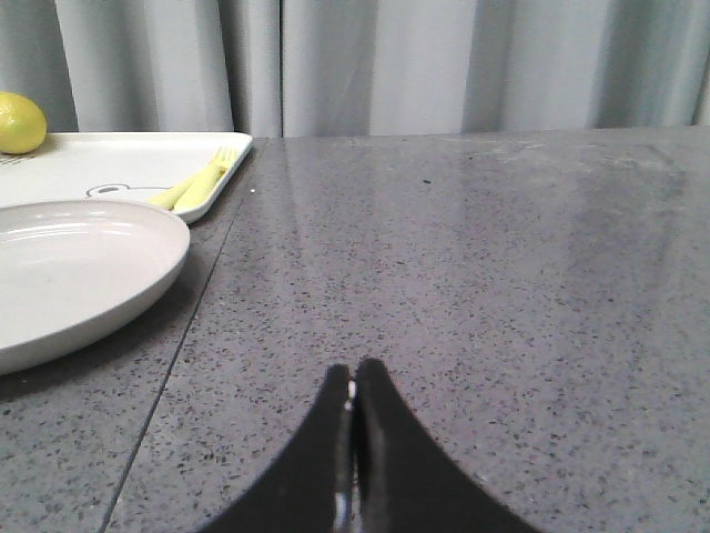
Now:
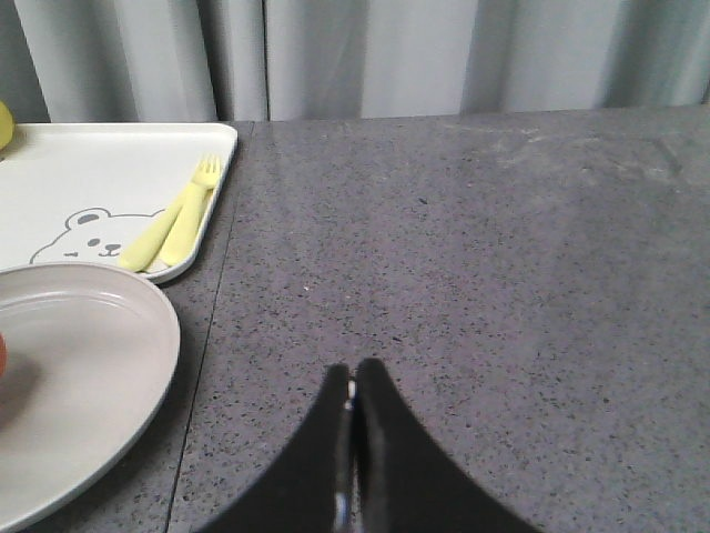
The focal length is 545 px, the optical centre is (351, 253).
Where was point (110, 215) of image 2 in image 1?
[129, 188]
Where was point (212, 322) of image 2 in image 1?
[220, 253]
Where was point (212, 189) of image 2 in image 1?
[224, 171]
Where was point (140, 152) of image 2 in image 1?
[160, 152]
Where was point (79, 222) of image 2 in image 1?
[99, 192]
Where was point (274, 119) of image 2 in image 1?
[287, 136]
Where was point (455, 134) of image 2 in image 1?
[457, 144]
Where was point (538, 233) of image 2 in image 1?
[539, 200]
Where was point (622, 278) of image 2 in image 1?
[623, 226]
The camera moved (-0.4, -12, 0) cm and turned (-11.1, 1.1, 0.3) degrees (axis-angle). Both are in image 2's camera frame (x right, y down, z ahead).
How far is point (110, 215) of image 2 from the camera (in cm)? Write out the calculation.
In image 1: (129, 188)
Lens distortion: small
Without the rotation = (129, 188) rotated by (11.1, -1.1, -0.3) degrees = (106, 77)
Parallax in y = 77 − 215 = -138 px
Pixels from centre = 77 − 253 = -176 px
Depth = (focal length × move down − pixels from centre × move ahead) ÷ parallax = (545 × (-12) − (-176) × 0) ÷ (-138) = (-6540 − 0) ÷ (-138) = -6540 ÷ (-138) = 47.4 cm
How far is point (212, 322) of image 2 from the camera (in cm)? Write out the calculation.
In image 1: (220, 253)
Lens distortion: small
Without the rotation = (220, 253) rotated by (11.1, -1.1, -0.3) degrees = (206, 147)
Parallax in y = 147 − 322 = -175 px
Pixels from centre = 147 − 253 = -106 px
Depth = (focal length × move down − pixels from centre × move ahead) ÷ parallax = (545 × (-12) − (-106) × 0) ÷ (-175) = (-6540 − 0) ÷ (-175) = -6540 ÷ (-175) = 37.4 cm
